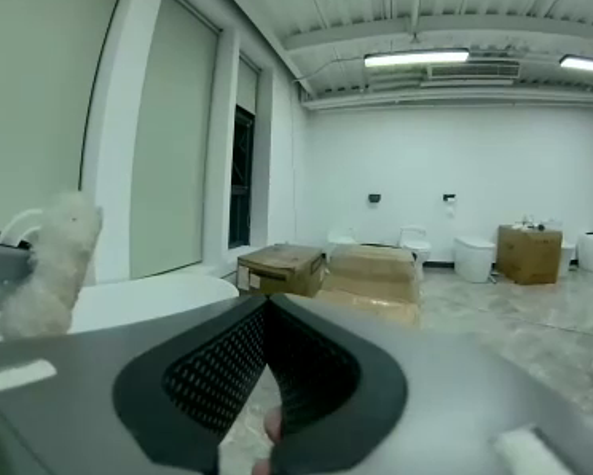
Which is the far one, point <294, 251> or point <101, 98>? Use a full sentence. Comparing point <294, 251> with point <101, 98>, the object at greater depth is point <294, 251>.
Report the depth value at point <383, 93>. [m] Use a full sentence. In camera coordinates, point <383, 93> has a depth of 2.77m.
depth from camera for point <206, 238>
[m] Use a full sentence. Point <206, 238> lies at roughly 1.85m from the camera.
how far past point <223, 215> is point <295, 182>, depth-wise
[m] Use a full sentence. The distance from the camera to point <295, 182> exceeds that to point <223, 215> by 1.35m.
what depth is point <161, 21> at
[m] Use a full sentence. Point <161, 21> has a depth from the camera of 1.04m.
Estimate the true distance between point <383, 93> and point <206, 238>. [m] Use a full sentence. Point <383, 93> and point <206, 238> sit about 2.84m from each other.
